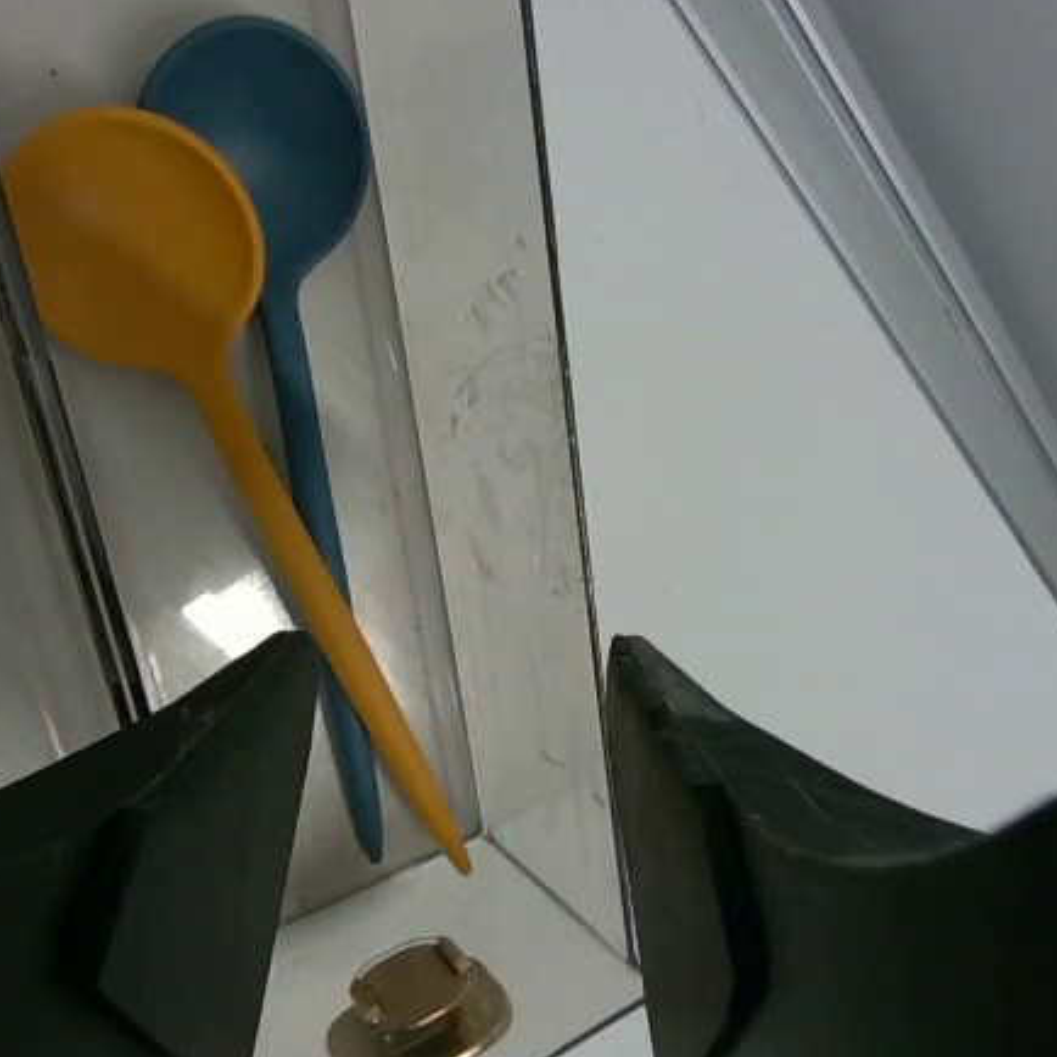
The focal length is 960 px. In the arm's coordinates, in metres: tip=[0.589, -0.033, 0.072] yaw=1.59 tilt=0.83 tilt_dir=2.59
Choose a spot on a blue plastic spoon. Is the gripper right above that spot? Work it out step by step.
Blue plastic spoon: pixel (293, 147)
Going straight down, the gripper lands at: (328, 580)
Gap right in the picture: about -0.005 m
Gap up in the picture: about 0.082 m
Picture right, in the arm's axes = (cos(yaw), sin(yaw)) = (cos(1.59), sin(1.59)) = (-0.019, 1.000)
Picture up, in the arm's axes = (-sin(yaw), cos(yaw)) = (-1.000, -0.019)
Move = gap right * picture right + gap up * picture up = -0.005 * (-0.019, 1.000) + 0.082 * (-1.000, -0.019) = (-0.082, -0.007) m
Goal = tip + move = (0.589, -0.033) + (-0.082, -0.007) = (0.507, -0.040) m
Length of the move = sqrt((-0.082)^2 + (-0.007)^2) = 0.082 m
Lined up (within 0.02 m)? 0.082 >= 0.02, so no
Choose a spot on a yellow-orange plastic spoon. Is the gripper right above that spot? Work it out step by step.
Yellow-orange plastic spoon: pixel (159, 271)
Going straight down, the gripper lands at: (328, 580)
Gap right in the picture: about -0.030 m
Gap up in the picture: about 0.060 m
Picture right, in the arm's axes = (cos(yaw), sin(yaw)) = (cos(1.59), sin(1.59)) = (-0.019, 1.000)
Picture up, in the arm's axes = (-sin(yaw), cos(yaw)) = (-1.000, -0.019)
Move = gap right * picture right + gap up * picture up = -0.030 * (-0.019, 1.000) + 0.060 * (-1.000, -0.019) = (-0.059, -0.031) m
Goal = tip + move = (0.589, -0.033) + (-0.059, -0.031) = (0.530, -0.064) m
Length of the move = sqrt((-0.059)^2 + (-0.031)^2) = 0.067 m
Lined up (within 0.02 m)? 0.067 >= 0.02, so no
